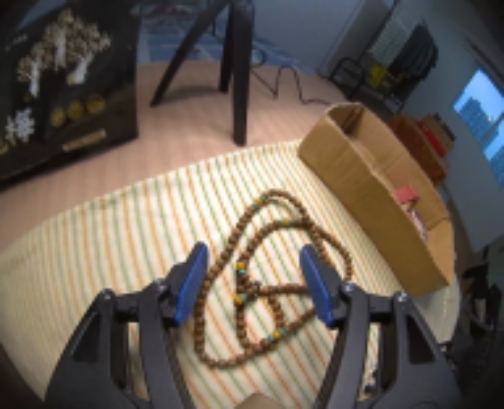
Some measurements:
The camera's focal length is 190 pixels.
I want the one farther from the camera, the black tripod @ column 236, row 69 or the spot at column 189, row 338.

the black tripod @ column 236, row 69

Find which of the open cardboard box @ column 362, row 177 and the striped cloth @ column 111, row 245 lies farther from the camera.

the open cardboard box

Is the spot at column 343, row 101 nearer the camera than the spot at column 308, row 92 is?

no

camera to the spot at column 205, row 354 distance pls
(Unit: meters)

0.089 meters

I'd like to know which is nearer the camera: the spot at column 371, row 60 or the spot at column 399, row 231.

the spot at column 399, row 231

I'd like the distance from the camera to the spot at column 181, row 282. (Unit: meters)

0.077 meters

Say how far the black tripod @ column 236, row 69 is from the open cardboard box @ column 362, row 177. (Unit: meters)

0.155 meters

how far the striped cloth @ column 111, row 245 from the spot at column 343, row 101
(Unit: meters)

0.556 meters

